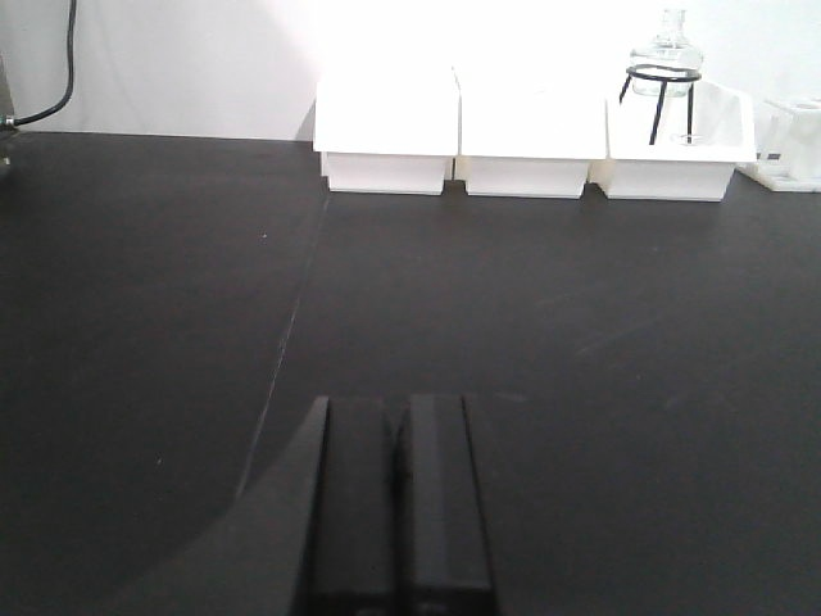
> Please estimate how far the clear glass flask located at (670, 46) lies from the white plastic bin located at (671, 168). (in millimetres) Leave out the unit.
132
